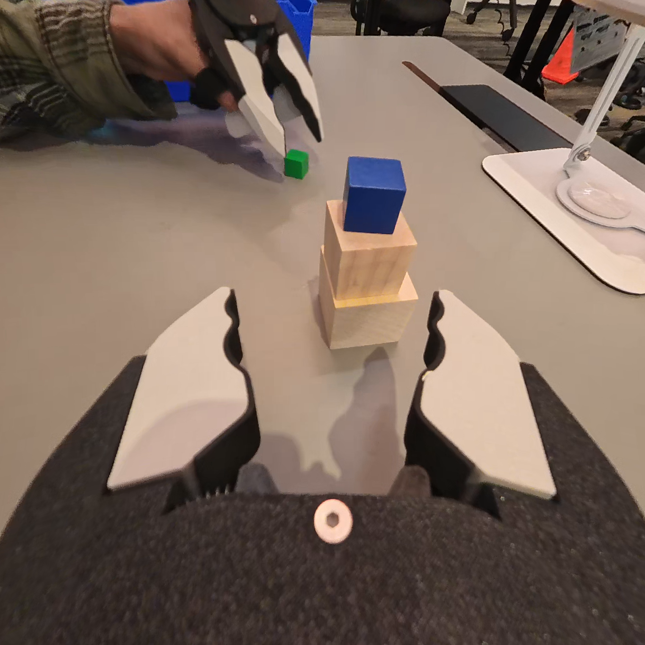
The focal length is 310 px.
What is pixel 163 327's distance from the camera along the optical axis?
0.218 m

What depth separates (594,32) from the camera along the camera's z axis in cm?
178.9

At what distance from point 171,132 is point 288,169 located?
165 mm

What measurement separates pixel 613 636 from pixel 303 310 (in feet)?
0.665

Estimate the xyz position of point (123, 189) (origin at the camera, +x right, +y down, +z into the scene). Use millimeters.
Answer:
(-190, -129, 299)

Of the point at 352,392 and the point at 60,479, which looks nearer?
the point at 60,479

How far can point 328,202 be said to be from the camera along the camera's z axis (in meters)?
0.160

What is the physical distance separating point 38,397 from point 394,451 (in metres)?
0.210

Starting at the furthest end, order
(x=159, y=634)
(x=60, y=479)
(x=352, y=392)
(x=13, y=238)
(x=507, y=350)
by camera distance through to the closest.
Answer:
1. (x=13, y=238)
2. (x=352, y=392)
3. (x=507, y=350)
4. (x=60, y=479)
5. (x=159, y=634)

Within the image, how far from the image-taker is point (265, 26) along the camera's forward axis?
10.30 inches

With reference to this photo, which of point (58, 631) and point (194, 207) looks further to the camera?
point (194, 207)

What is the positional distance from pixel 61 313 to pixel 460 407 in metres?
0.261

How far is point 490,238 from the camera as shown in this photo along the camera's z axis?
28.4cm

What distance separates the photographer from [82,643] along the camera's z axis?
0.041m

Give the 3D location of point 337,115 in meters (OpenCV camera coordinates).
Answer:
(0.023, -0.287, 0.411)

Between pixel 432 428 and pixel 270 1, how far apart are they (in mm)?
372

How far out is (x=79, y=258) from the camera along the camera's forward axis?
0.818ft

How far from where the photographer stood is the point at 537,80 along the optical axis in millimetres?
2060

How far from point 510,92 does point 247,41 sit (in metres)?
0.477

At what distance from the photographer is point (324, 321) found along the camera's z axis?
218 mm

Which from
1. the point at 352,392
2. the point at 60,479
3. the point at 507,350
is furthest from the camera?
the point at 352,392

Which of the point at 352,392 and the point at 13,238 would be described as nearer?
the point at 352,392

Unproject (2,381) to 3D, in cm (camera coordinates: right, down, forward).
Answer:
(-19.0, 3.5, 19.4)
